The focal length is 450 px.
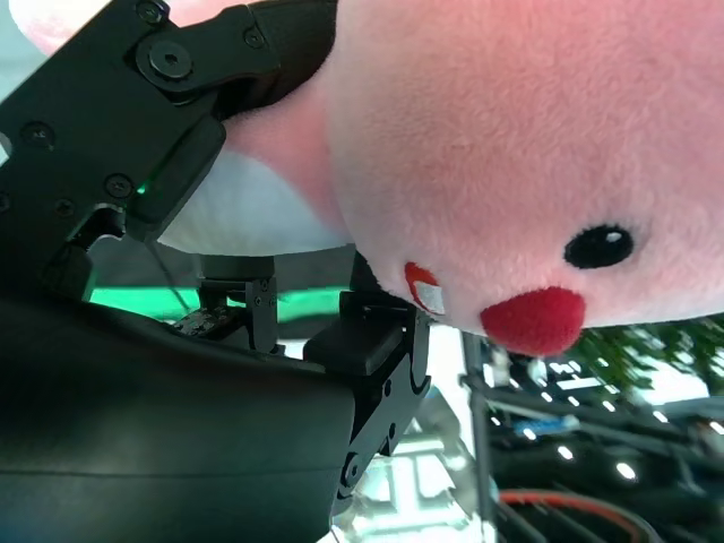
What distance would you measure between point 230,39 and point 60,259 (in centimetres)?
4.4

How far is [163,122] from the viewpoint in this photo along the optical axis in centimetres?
7.0

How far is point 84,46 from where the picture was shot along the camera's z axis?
6.6 cm

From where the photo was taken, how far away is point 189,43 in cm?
7.2

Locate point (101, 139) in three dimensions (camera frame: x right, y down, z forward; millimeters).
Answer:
(-39, -20, 66)

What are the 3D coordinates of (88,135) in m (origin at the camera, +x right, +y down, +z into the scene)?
(-0.041, -0.021, 0.065)

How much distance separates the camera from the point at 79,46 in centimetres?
6.6

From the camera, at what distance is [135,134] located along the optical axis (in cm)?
6.8

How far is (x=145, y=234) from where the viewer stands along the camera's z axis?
71 mm

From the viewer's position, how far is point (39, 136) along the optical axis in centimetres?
6.2

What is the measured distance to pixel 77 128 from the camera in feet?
0.21

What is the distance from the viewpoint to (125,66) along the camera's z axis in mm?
68

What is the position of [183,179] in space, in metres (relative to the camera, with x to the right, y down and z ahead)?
(-0.029, -0.016, 0.072)
